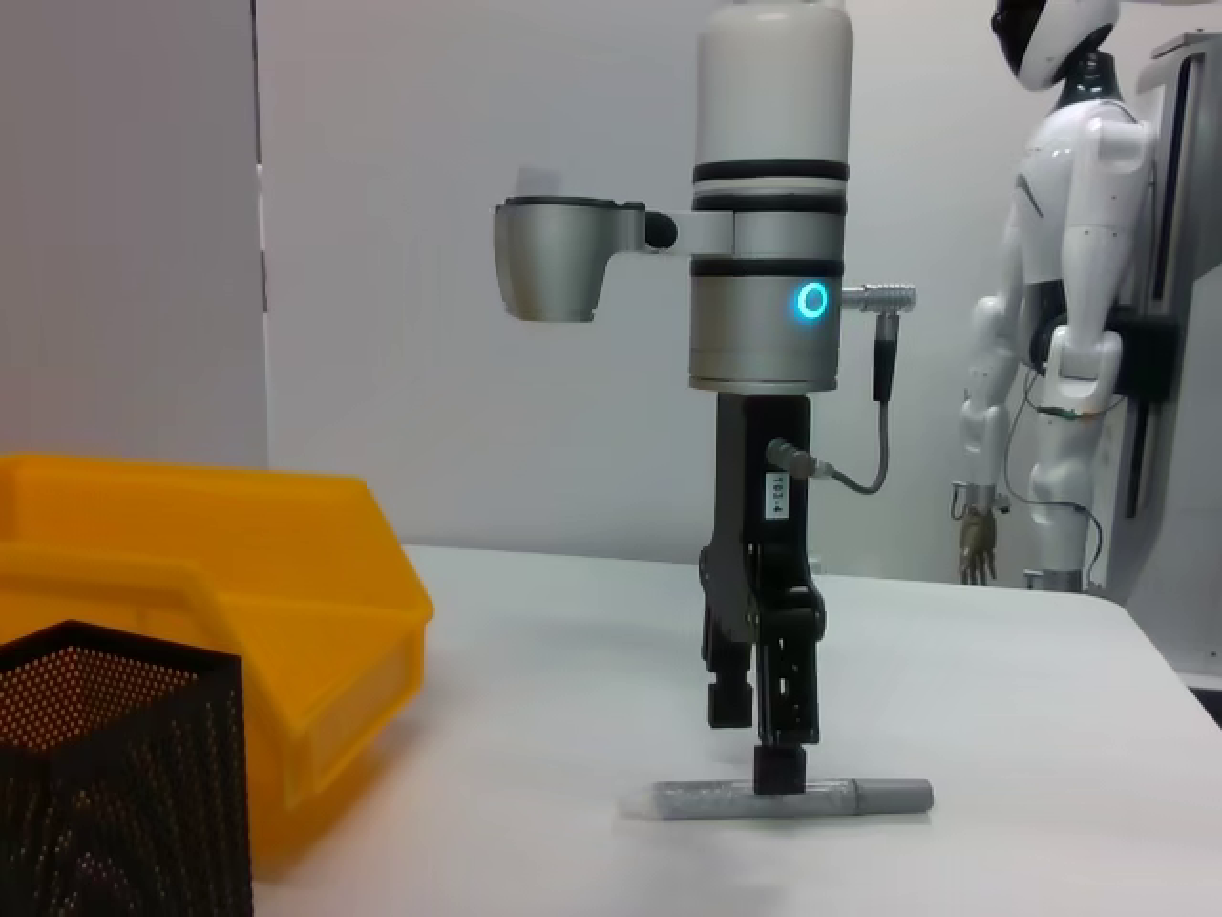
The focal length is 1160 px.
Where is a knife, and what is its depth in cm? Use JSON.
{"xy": [793, 805], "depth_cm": 47.9}
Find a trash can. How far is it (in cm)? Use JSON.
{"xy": [289, 595], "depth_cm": 54.7}
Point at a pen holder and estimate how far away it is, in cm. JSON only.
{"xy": [115, 767], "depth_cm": 30.5}
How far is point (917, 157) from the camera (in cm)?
242.7
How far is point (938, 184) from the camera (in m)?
2.43
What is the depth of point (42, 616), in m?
0.43
